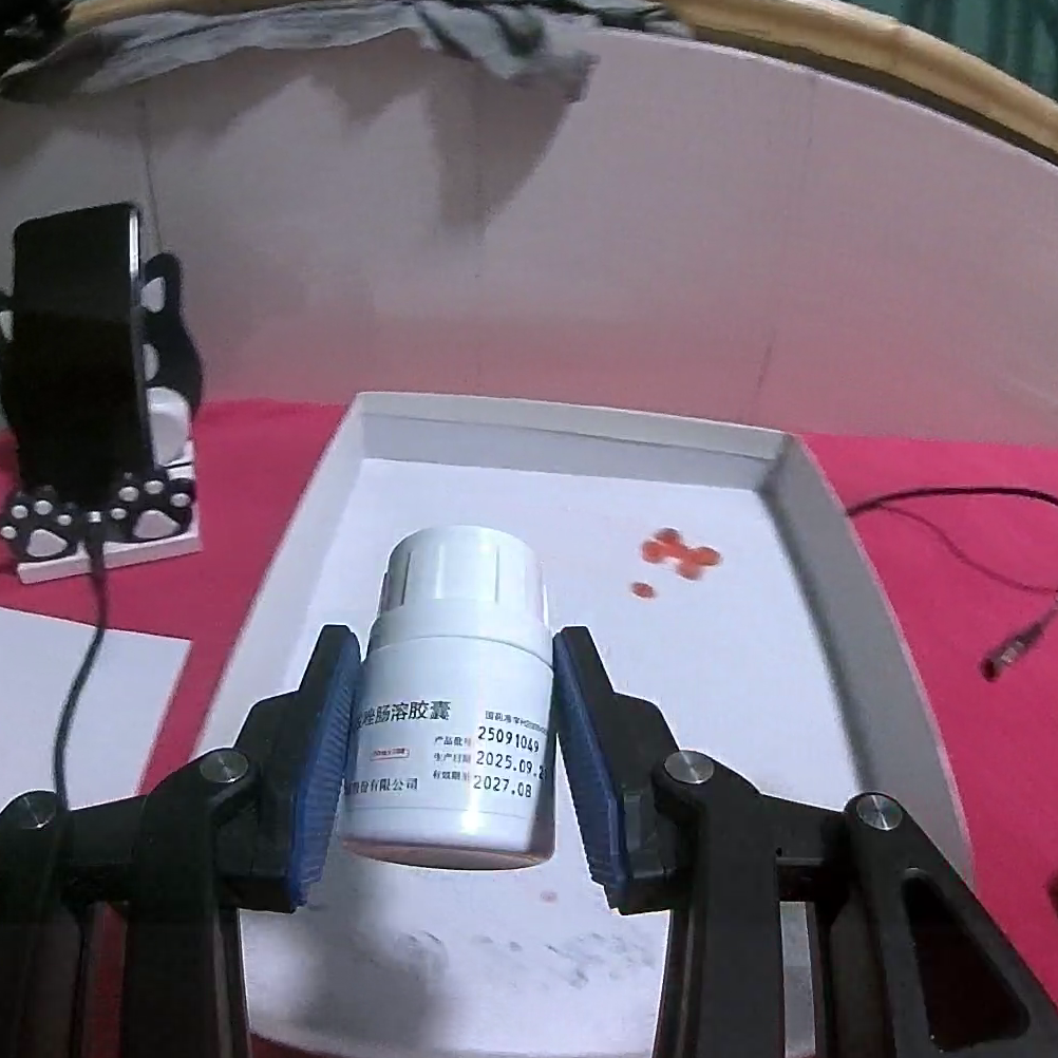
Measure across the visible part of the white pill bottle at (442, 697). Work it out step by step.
Real span ≈ 3.2 cm
Edges: (356, 695), (552, 700)
Span in pixels = √((552 − 356)² + (700 − 695)²) = 196 px
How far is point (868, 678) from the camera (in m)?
0.231
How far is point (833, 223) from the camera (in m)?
0.337
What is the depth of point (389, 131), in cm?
31.9
